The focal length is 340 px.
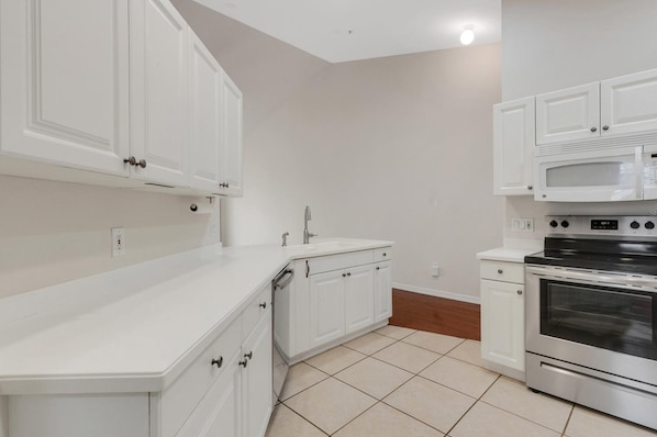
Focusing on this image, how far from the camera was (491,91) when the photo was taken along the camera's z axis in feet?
12.9

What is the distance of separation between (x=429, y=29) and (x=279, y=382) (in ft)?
11.9

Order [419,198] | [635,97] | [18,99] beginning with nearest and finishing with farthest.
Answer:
1. [18,99]
2. [635,97]
3. [419,198]

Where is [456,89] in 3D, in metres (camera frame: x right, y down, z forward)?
(1.63, -1.64, 4.19)

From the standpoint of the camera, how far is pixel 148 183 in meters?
1.43

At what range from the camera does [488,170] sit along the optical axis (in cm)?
398

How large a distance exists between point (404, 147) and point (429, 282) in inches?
74.9

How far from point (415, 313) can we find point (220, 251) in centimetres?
233

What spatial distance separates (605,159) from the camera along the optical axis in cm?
211

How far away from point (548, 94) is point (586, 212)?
90cm

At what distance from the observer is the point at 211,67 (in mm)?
1954

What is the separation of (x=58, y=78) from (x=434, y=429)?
87.5 inches

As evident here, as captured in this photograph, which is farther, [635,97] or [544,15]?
[544,15]

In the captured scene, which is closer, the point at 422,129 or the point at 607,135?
the point at 607,135

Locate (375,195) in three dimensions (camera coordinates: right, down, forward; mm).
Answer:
(709, -340, 5028)

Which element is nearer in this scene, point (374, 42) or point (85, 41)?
point (85, 41)

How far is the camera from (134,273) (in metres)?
1.60

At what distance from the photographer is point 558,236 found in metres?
2.49

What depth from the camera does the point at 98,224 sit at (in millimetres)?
1403

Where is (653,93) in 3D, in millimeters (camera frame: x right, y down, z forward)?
(1980, -760, 1977)

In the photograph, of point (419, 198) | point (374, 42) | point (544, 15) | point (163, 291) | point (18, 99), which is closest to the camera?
point (18, 99)

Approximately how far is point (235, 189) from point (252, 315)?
1.21 meters

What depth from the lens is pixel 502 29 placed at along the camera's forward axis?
279 cm
